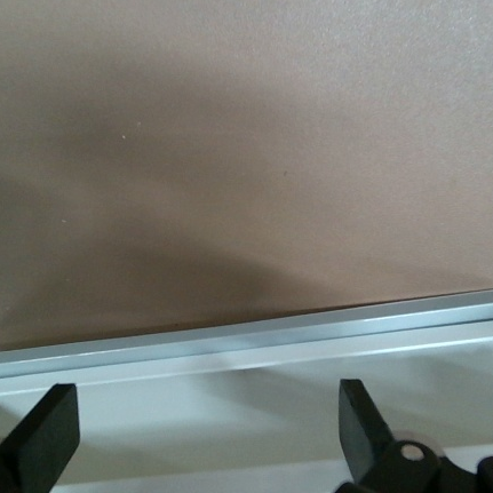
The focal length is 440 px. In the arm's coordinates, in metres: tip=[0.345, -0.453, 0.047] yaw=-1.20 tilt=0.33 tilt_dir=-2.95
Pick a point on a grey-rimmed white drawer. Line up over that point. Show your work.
Grey-rimmed white drawer: pixel (247, 339)
Spot straight below the gripper: (211, 391)
Error right in the image ≈ 0.012 m
Error up in the image ≈ -0.007 m (measured in the arm's xy plane; from this camera angle, the point appears above the landing spot)
Image right, in the arm's axes = (cos(yaw), sin(yaw)) = (cos(-1.20), sin(-1.20)) = (0.362, -0.932)
Image up, in the arm's axes = (-sin(yaw), cos(yaw)) = (0.932, 0.362)
Move = error right × image right + error up × image up = 0.012 × (0.362, -0.932) + (-0.007) × (0.932, 0.362) = (-0.002, -0.014) m
Goal = tip + move = (0.345, -0.453) + (-0.002, -0.014) = (0.343, -0.467) m
Distance to move = √((-0.002)² + (-0.014)²) = 0.014 m
Lined up already (within 0.02 m)? 0.014 < 0.02, so yes
